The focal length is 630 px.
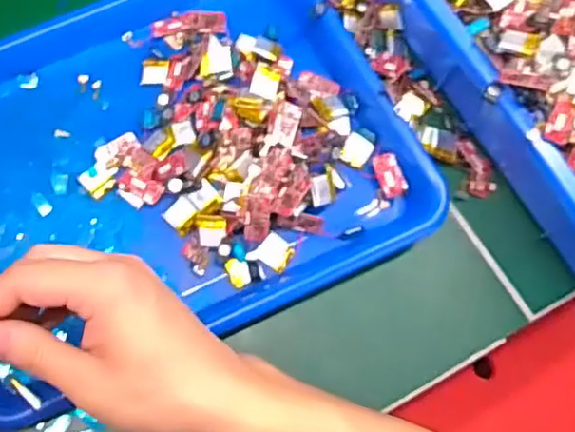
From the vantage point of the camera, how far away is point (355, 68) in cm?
46.2

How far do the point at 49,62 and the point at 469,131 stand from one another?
0.30 metres

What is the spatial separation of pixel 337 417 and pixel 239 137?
0.607ft

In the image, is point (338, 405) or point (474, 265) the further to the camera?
point (474, 265)

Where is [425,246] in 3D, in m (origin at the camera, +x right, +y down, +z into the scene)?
(0.090, 0.020, 0.462)

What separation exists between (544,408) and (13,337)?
62.3 centimetres

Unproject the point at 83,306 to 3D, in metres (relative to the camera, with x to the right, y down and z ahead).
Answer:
(-0.091, 0.041, 0.272)

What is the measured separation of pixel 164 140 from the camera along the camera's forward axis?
42.8 centimetres

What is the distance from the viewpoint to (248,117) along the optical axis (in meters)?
0.43

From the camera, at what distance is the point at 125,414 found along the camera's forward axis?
0.898ft

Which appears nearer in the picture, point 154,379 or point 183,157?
point 154,379

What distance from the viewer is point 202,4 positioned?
1.551 feet

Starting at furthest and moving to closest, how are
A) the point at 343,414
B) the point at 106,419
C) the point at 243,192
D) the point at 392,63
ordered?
1. the point at 392,63
2. the point at 243,192
3. the point at 343,414
4. the point at 106,419

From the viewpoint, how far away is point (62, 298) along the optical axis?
0.27 meters

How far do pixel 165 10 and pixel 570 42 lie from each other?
27.0 centimetres

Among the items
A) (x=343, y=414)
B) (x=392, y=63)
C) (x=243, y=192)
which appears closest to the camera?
(x=343, y=414)

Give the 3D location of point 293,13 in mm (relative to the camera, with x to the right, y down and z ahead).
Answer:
(2, -151, 476)

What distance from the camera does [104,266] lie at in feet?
0.91

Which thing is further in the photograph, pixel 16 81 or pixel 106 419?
pixel 16 81

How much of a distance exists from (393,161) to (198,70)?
149 millimetres

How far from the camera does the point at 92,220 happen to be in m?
0.41

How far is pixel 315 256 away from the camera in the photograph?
1.417 feet
